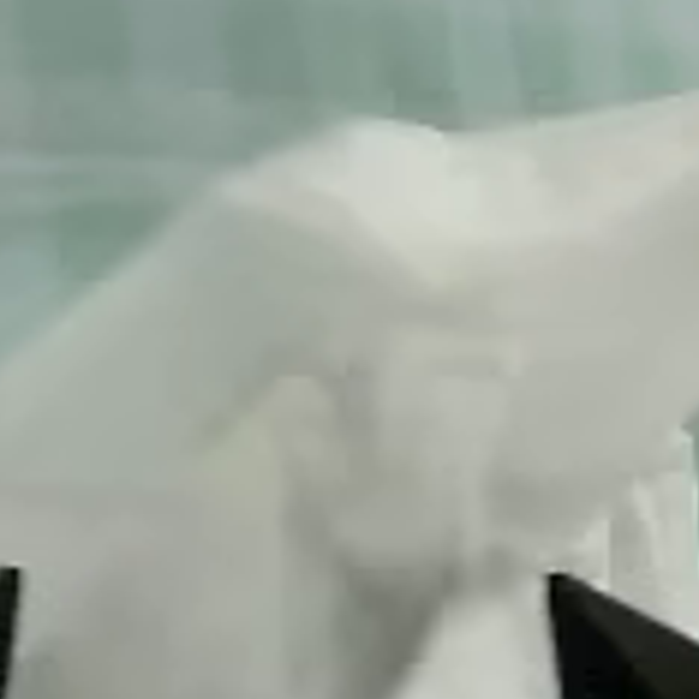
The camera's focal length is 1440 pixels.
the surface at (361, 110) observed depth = 20 inches
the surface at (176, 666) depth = 16 inches
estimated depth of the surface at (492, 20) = 23 inches
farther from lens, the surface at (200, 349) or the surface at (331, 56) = the surface at (331, 56)
